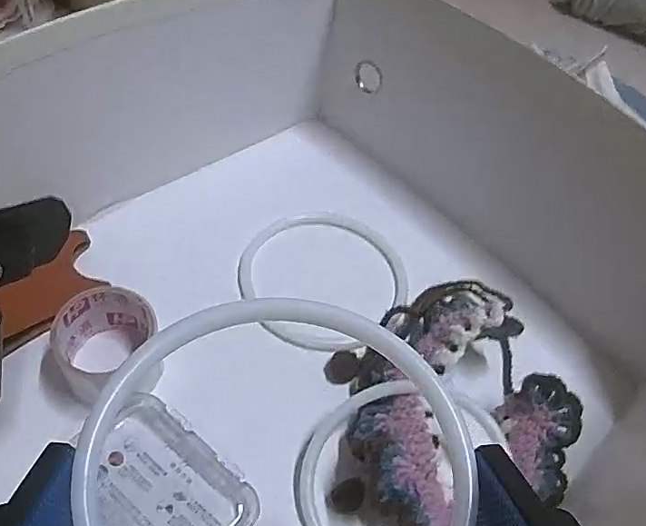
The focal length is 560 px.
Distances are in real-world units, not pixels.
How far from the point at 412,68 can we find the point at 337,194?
81 millimetres

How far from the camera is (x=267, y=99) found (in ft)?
1.017

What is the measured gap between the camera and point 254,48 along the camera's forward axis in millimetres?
277

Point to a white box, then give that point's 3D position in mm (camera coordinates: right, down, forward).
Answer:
(527, 114), at (95, -69, 241)

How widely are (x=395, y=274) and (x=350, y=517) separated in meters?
0.122

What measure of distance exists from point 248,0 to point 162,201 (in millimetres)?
114

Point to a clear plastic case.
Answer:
(164, 510)

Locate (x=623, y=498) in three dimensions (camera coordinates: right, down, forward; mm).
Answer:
(93, 69, 142)

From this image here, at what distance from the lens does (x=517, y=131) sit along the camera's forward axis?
0.249m

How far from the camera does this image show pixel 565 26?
58.4cm

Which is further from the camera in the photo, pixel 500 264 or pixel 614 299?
pixel 500 264

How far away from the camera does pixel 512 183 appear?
0.265 meters

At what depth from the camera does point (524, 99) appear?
0.783ft

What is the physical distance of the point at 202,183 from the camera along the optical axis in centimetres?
30.1

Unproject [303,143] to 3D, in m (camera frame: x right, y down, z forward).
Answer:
(-0.011, -0.072, 0.334)

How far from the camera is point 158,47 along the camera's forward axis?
0.235 metres

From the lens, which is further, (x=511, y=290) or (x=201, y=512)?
(x=511, y=290)

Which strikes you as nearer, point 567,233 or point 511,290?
point 567,233

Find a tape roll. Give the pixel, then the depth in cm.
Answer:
(102, 334), 22.7 cm

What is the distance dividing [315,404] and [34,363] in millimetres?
122
